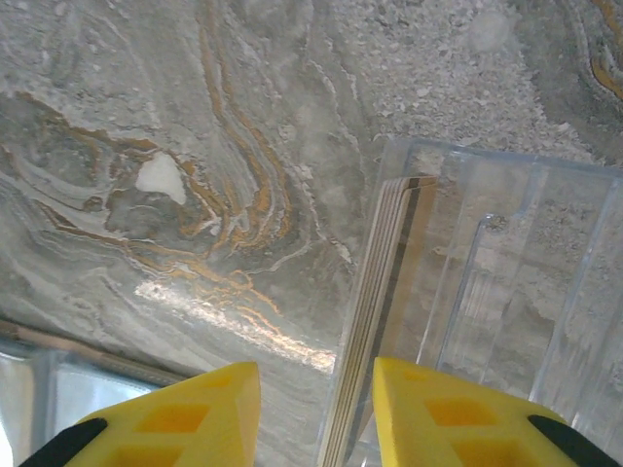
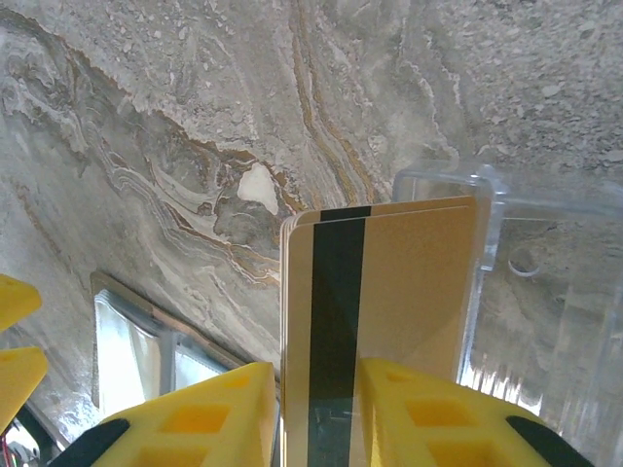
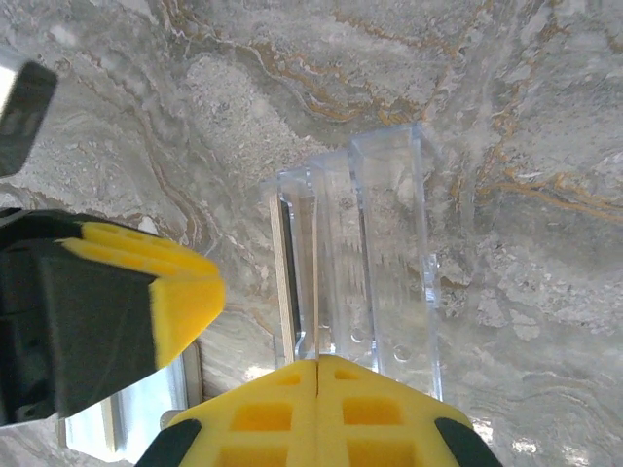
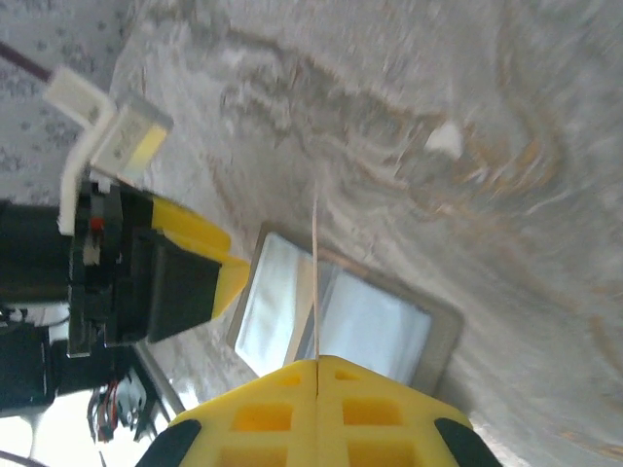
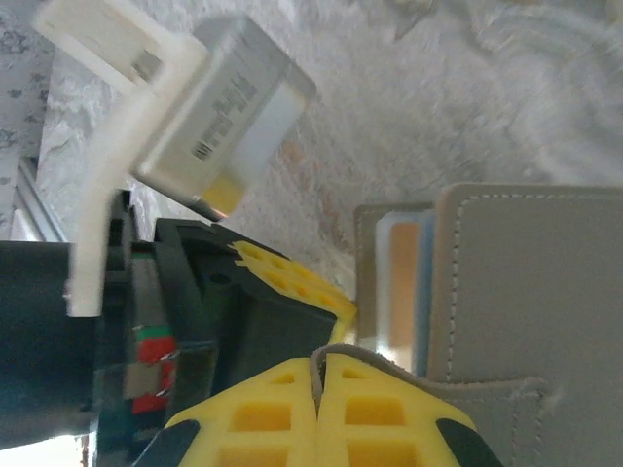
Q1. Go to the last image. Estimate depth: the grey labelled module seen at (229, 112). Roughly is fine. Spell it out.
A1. eighty millimetres

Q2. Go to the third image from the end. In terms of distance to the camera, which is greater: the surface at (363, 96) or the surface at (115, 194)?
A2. the surface at (115, 194)

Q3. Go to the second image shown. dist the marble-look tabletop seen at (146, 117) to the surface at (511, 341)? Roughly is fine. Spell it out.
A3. one hundred seventy-eight millimetres

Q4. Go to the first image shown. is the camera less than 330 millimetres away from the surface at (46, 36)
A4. yes

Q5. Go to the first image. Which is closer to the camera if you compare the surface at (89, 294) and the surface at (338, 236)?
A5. the surface at (338, 236)

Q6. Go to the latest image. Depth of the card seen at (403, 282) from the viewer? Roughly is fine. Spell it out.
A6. one hundred thirty-nine millimetres

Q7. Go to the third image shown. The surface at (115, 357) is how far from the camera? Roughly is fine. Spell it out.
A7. one hundred thirty-two millimetres

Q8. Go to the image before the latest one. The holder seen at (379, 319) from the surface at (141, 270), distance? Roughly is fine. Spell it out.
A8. one hundred twenty-nine millimetres

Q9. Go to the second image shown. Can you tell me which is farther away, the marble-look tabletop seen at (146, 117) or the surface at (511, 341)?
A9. the marble-look tabletop seen at (146, 117)

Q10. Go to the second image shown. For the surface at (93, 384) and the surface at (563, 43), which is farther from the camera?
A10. the surface at (93, 384)

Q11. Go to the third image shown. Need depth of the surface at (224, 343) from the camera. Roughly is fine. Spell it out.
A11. two hundred sixty-six millimetres

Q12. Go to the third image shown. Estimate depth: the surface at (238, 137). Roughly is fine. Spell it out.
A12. two hundred fifty-one millimetres

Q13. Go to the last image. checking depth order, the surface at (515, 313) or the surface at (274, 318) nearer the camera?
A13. the surface at (515, 313)

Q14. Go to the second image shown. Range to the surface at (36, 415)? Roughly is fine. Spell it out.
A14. three hundred sixty millimetres

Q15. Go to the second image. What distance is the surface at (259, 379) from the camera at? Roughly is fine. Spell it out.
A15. seventy-nine millimetres

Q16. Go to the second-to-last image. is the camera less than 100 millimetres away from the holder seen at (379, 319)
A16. no

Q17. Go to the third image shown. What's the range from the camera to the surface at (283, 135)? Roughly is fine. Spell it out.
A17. two hundred thirty-seven millimetres

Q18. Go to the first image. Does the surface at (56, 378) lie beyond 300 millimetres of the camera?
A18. no

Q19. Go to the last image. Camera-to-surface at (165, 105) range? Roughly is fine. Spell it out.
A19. seventy-seven millimetres

